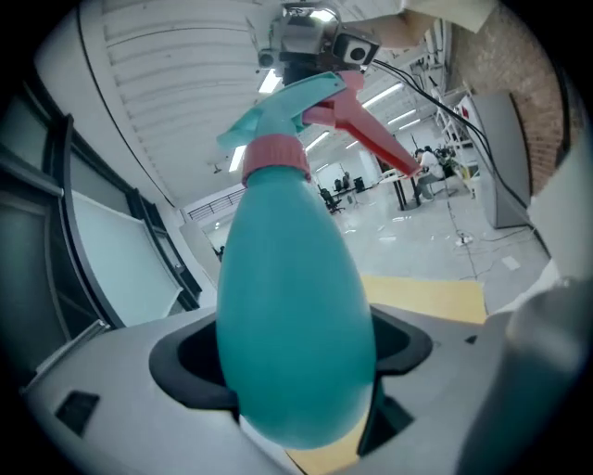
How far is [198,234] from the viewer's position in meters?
2.75

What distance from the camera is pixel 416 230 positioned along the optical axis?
1856 millimetres

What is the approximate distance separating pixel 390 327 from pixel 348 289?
33mm

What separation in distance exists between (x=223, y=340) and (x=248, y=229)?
69 mm

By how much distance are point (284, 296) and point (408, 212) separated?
11.317 ft

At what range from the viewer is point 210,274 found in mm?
2828

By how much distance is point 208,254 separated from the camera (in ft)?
9.35

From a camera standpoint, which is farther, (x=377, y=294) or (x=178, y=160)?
(x=178, y=160)

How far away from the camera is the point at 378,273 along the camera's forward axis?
154.7 centimetres

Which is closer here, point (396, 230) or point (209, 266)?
point (396, 230)

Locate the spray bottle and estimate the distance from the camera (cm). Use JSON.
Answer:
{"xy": [296, 325], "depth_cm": 5.9}

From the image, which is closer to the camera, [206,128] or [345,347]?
[345,347]

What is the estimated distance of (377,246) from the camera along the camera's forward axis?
2.06 m

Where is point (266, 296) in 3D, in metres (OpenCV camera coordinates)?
(-0.014, 0.028, 0.064)

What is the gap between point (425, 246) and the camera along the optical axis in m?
1.46

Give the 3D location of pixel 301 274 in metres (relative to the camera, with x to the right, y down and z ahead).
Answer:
(0.003, 0.018, 0.067)

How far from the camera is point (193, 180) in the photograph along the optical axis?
2.94 metres

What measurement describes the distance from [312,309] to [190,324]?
72mm
